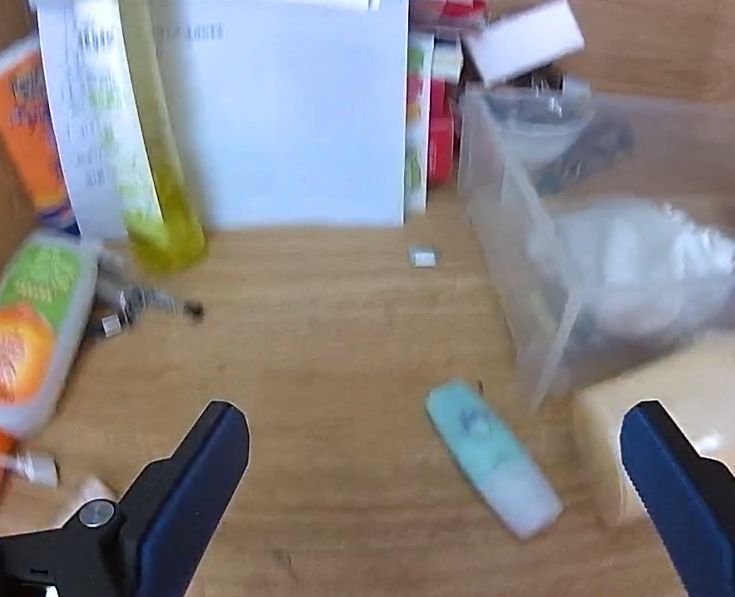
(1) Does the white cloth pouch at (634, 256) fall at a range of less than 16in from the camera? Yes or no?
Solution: Yes
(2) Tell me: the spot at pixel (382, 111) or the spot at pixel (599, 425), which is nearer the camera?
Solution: Of the spot at pixel (382, 111) and the spot at pixel (599, 425), the lower depth value goes to the spot at pixel (599, 425).
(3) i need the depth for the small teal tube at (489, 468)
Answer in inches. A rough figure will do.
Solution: The distance from the camera to the small teal tube at (489, 468) comes out to 7in.
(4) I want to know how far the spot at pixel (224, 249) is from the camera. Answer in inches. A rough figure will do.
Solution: The depth of the spot at pixel (224, 249) is 12in.
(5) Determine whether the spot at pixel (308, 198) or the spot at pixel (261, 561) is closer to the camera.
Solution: Between the spot at pixel (308, 198) and the spot at pixel (261, 561), the one more in the foreground is the spot at pixel (261, 561).
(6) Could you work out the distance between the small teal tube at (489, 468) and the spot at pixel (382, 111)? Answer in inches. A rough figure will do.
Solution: The straight-line distance between the small teal tube at (489, 468) and the spot at pixel (382, 111) is 7in.
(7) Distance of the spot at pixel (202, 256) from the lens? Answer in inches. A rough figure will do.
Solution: Relative to the camera, the spot at pixel (202, 256) sits at a depth of 11in.
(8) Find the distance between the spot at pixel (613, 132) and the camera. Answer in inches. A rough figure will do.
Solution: The z-distance from the camera to the spot at pixel (613, 132) is 11in.
